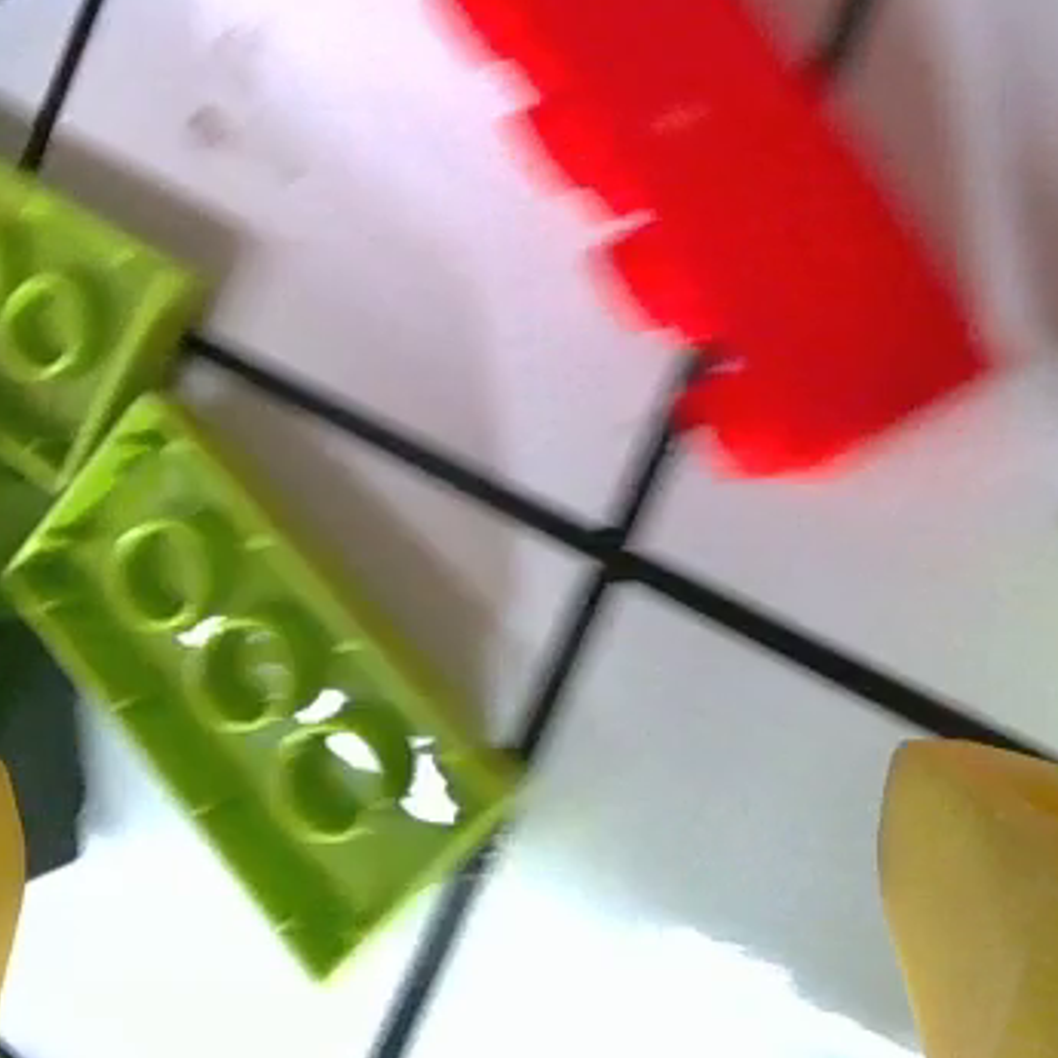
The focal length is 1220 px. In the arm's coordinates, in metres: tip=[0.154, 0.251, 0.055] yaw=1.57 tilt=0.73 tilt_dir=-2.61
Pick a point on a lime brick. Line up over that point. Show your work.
Lime brick: pixel (259, 679)
Where the gripper would land: (607, 732)
Error right in the picture ≈ -0.041 m
Error up in the picture ≈ 0.005 m
Picture right, in the arm's axes = (cos(yaw), sin(yaw)) = (cos(1.57), sin(1.57)) = (0.001, 1.000)
Picture up, in the arm's axes = (-sin(yaw), cos(yaw)) = (-1.000, 0.001)
Move = error right × picture right + error up × picture up = -0.041 × (0.001, 1.000) + 0.005 × (-1.000, 0.001) = (-0.005, -0.041) m
New position = tip + move = (0.154, 0.251) + (-0.005, -0.041) = (0.149, 0.210) m
Distance to move = √((-0.005)² + (-0.041)²) = 0.041 m
Lined up before moving (within 0.02 m)? 0.041 ≥ 0.02, so no
